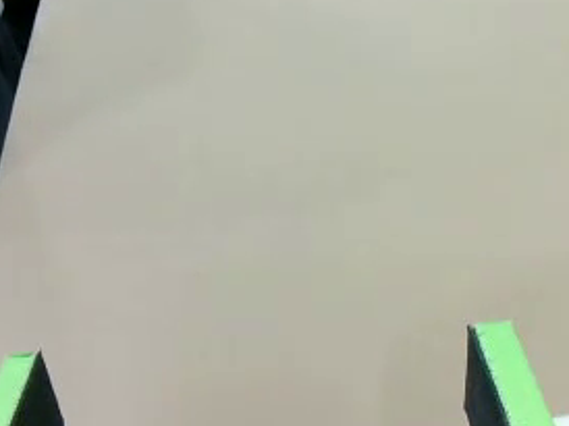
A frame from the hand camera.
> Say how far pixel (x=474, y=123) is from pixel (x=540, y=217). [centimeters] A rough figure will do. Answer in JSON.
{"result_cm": 8}
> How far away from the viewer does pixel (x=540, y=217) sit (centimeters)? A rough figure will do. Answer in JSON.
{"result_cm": 48}
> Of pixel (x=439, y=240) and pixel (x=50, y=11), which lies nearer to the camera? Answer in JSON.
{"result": "pixel (x=439, y=240)"}
